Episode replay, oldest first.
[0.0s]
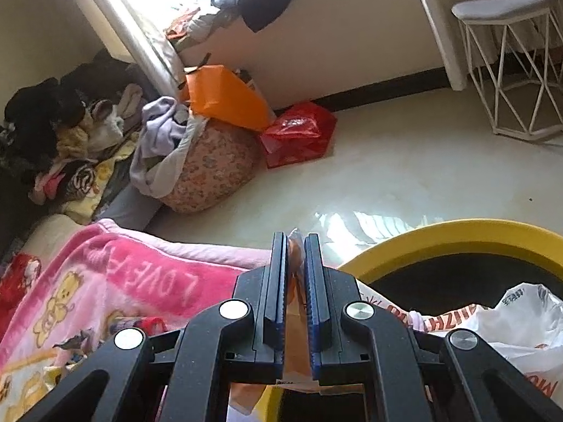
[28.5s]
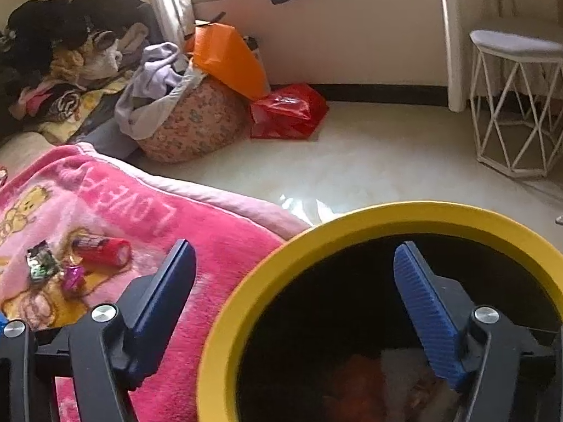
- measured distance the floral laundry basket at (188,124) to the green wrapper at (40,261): 116 centimeters
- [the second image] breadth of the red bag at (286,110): 37 centimeters
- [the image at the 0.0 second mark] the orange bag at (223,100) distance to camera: 150 centimeters
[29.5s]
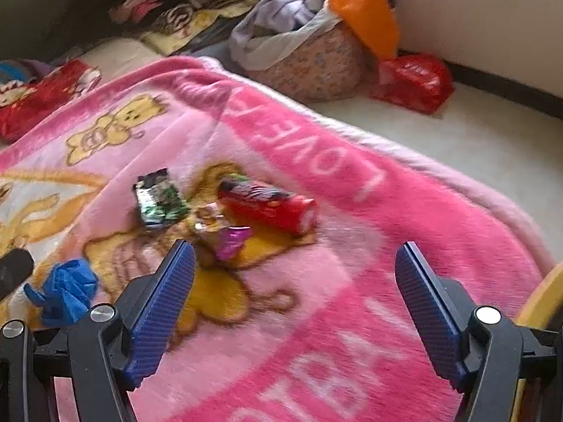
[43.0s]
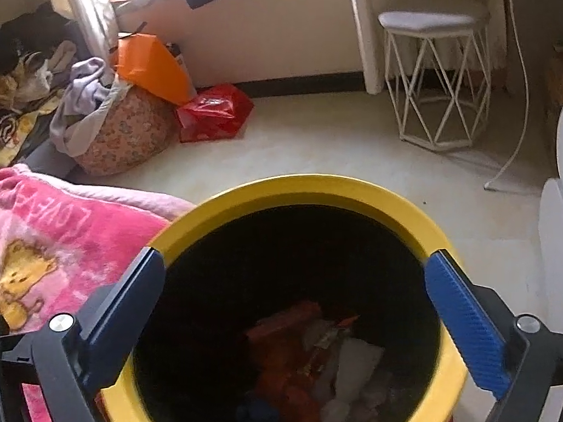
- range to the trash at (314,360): 33 centimeters
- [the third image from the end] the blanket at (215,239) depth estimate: 33 centimeters
